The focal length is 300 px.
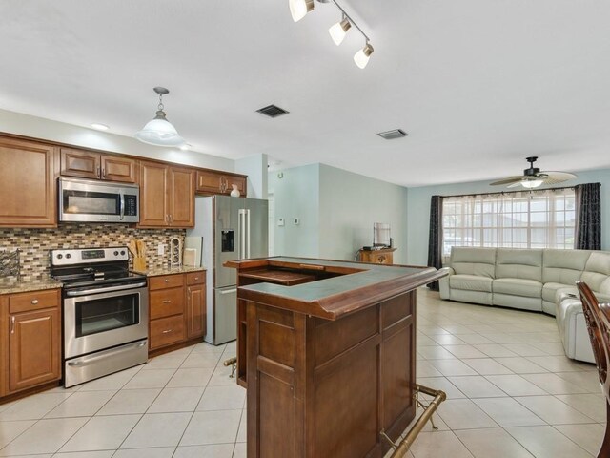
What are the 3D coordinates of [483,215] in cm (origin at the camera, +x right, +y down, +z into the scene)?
(388, -30, 654)

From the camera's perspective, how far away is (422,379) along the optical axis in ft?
9.21

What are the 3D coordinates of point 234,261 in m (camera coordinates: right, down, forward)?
(-0.55, 0.26, 2.36)

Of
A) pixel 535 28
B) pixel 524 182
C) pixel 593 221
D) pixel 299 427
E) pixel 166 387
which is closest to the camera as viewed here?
pixel 299 427

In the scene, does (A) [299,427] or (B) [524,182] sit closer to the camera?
(A) [299,427]

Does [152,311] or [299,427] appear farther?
[152,311]

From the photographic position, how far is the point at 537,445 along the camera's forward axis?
1.94 metres

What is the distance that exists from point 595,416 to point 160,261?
14.4 feet

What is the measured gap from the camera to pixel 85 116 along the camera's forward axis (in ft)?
9.55

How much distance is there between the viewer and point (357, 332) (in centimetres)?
152

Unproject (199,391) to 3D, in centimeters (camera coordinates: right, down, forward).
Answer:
(-91, 140, 259)

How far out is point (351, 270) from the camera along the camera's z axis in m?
1.97

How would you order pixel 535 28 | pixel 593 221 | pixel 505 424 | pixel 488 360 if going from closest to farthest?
pixel 535 28, pixel 505 424, pixel 488 360, pixel 593 221

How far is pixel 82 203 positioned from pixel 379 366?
3097 millimetres

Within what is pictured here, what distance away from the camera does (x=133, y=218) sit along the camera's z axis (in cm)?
332

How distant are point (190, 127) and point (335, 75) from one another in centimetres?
180

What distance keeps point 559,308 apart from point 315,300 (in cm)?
432

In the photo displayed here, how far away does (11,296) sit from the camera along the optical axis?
2.39 meters

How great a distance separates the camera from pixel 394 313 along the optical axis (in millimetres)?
1860

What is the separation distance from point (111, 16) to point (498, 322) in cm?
557

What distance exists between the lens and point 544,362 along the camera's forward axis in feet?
10.4

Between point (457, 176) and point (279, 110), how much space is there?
4.66 meters

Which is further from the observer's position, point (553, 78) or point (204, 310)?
point (204, 310)
